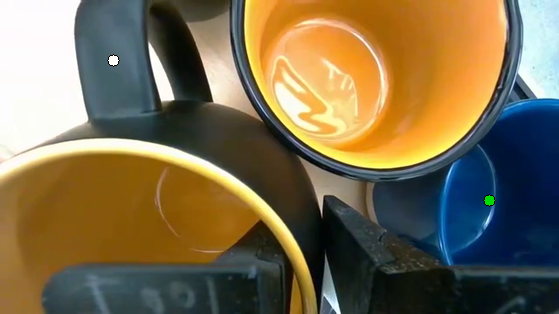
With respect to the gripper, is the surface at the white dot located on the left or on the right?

Left.

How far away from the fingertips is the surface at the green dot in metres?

0.17 metres.

